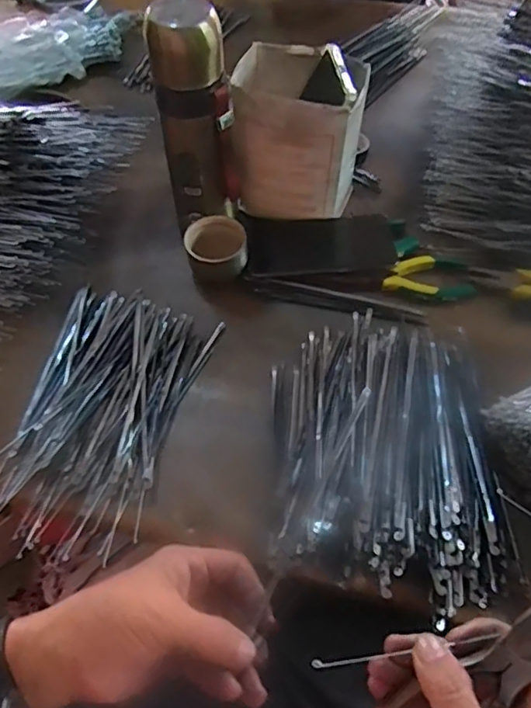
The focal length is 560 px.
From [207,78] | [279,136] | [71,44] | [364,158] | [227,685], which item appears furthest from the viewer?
[71,44]

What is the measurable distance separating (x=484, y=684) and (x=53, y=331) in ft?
1.575

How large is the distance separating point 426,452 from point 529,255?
0.943 feet

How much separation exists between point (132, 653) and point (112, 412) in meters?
0.242

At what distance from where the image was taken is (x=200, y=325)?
22.62 inches

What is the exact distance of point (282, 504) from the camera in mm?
470

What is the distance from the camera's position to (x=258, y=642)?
0.325 m

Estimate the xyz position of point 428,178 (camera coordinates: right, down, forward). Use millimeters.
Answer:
(181, -195, 623)

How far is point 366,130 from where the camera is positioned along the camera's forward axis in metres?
0.738

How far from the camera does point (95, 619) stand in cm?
30.2

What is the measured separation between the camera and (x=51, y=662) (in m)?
0.295

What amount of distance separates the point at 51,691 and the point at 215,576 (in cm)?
10.4

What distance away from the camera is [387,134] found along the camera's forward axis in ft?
2.390

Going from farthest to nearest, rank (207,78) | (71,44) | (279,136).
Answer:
(71,44), (279,136), (207,78)

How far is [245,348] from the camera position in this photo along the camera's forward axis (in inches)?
22.12

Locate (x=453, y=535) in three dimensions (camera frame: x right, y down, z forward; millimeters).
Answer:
(137, 132, 407)

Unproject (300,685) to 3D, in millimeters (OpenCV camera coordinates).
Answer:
(26, 251, 426)

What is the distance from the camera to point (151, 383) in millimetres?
528

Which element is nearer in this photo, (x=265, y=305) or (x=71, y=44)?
(x=265, y=305)

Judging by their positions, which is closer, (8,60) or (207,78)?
(207,78)

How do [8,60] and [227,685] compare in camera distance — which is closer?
[227,685]

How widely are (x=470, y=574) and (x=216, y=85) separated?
1.487 ft

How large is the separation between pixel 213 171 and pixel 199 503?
31.6cm
